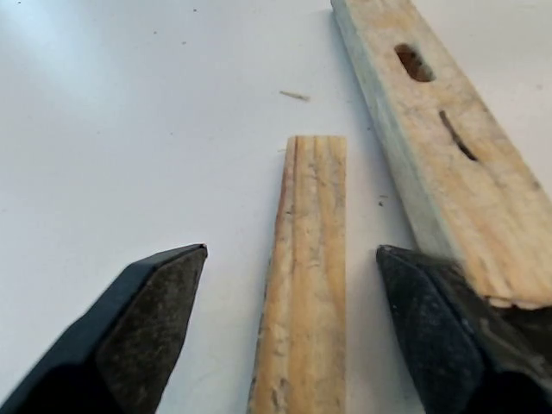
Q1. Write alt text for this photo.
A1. Two dark gripper fingers on either side of a narrow strip of wood on a white surface, with another wooden piece at the right.

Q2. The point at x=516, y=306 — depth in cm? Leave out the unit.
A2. 6.7

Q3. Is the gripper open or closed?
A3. The gripper is open.

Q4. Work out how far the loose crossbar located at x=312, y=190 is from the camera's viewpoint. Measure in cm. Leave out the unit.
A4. 10.1

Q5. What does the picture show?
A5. It shows two pieces of wood on a pale surface, one with a slot-shaped hole, seen between and beside a pair of dark gripper fingers.

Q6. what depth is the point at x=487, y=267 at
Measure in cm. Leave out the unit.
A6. 7.1

